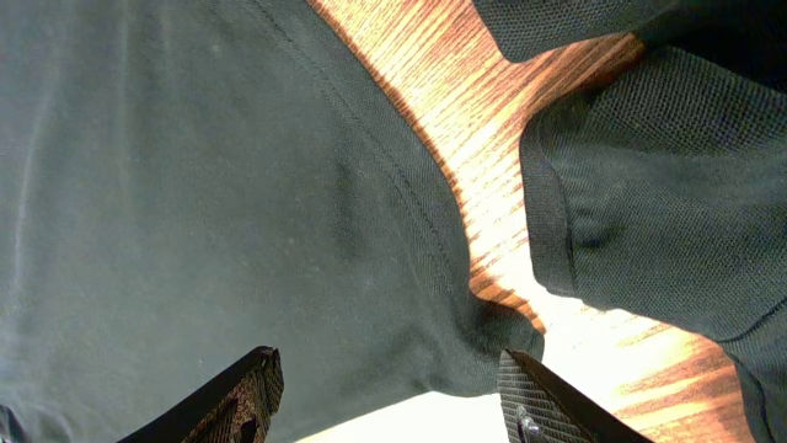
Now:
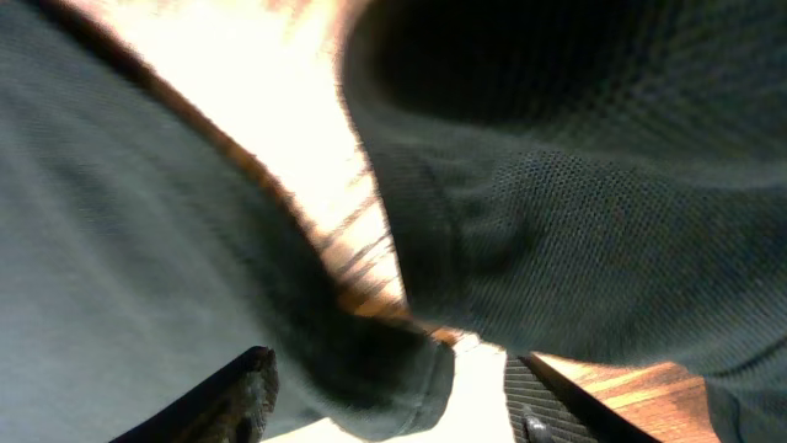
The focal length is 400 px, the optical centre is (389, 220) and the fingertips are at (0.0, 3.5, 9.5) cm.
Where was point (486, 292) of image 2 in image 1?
[587, 258]
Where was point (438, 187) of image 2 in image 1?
[563, 198]
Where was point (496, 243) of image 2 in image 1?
[594, 232]
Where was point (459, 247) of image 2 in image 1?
[571, 234]
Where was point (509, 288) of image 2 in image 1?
[602, 257]
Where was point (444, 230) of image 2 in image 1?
[563, 225]
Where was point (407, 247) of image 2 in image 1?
[537, 235]
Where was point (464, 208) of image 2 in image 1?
[577, 211]
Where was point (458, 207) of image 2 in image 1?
[574, 210]
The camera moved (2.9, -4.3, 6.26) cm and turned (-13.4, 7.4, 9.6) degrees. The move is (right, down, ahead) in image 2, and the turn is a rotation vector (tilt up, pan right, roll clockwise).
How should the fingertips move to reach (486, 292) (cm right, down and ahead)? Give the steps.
In image 1: (587, 258)
Lens distortion: small
Corrected for the turn = (587, 258) rotated by (13.4, -7.4, -9.6) degrees = (524, 137)
Disparity in y = 137 - 292 = -155 px
Pixels from centre = 137 - 220 = -83 px
Depth = (focal length × move down - pixels from centre × move ahead) / disparity = (400 × (-4.3) - (-83) × 6.26) / (-155) = (-1720 - (-519.58)) / (-155) = -1200.42 / (-155) = 7.7 cm
Right of the camera = (x - centre x) × depth / focal length = (486 - 389) × 7.7 / 400 = 1.9 cm
Down from the camera = (y - centre y) × depth / focal length = (292 - 220) × 7.7 / 400 = 1.4 cm
From the fingertips = (right, down, depth) - fingertips = (1.9, 1.4, 7.7) - (0.0, 3.5, 9.5) = (1.9, -2.1, -1.8) cm
Between the fingers? no
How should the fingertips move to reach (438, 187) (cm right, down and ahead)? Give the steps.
In image 1: (563, 198)
Lens distortion: small
Corrected for the turn = (563, 198) rotated by (13.4, -7.4, -9.6) degrees = (497, 80)
Disparity in y = 80 - 187 = -107 px
Pixels from centre = 80 - 220 = -140 px
Depth = (focal length × move down - pixels from centre × move ahead) / disparity = (400 × (-4.3) - (-140) × 6.26) / (-107) = (-1720 - (-876.4)) / (-107) = -843.6 / (-107) = 7.9 cm
Right of the camera = (x - centre x) × depth / focal length = (438 - 389) × 7.9 / 400 = 1.0 cm
Down from the camera = (y - centre y) × depth / focal length = (187 - 220) × 7.9 / 400 = -0.7 cm
From the fingertips = (right, down, depth) - fingertips = (1.0, -0.7, 7.9) - (0.0, 3.5, 9.5) = (1.0, -4.2, -1.6) cm
Between the fingers? no
